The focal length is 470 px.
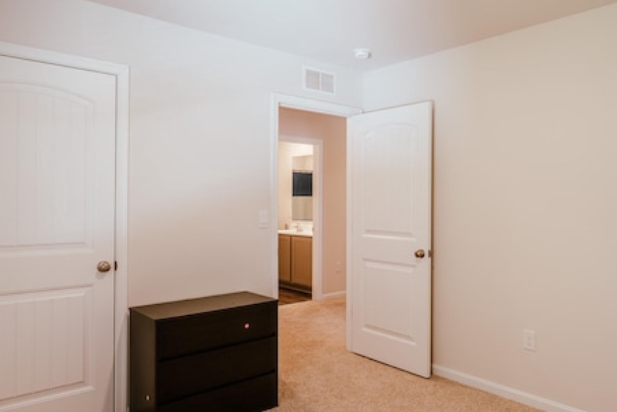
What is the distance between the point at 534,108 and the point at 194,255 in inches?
94.4

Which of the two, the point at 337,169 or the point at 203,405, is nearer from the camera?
the point at 203,405

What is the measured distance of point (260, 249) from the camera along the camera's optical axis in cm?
344

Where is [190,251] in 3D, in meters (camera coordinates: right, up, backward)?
(-0.76, -0.29, -3.13)

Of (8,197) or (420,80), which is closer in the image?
(8,197)

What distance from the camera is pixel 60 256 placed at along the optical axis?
2.70 meters

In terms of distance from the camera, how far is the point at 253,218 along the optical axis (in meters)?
3.41

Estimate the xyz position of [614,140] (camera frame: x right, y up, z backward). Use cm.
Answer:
(174, 37, -255)

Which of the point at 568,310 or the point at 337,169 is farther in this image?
the point at 337,169

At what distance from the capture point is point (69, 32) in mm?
2704

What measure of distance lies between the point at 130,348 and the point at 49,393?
1.45 feet

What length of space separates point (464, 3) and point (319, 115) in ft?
11.4

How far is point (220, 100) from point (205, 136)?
0.28 metres

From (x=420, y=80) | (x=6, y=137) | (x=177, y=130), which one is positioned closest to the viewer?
(x=6, y=137)

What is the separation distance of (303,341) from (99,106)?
264cm

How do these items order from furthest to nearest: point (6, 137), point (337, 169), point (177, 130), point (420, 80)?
1. point (337, 169)
2. point (420, 80)
3. point (177, 130)
4. point (6, 137)

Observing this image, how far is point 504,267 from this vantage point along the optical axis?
3.11 m

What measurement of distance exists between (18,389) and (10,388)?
0.13ft

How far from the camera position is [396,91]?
3.85m

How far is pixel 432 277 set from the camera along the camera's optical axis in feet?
11.7

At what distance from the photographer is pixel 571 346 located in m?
2.75

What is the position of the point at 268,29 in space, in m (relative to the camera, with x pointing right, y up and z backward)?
(-0.25, 1.16, -3.10)

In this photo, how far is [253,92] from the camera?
344 centimetres
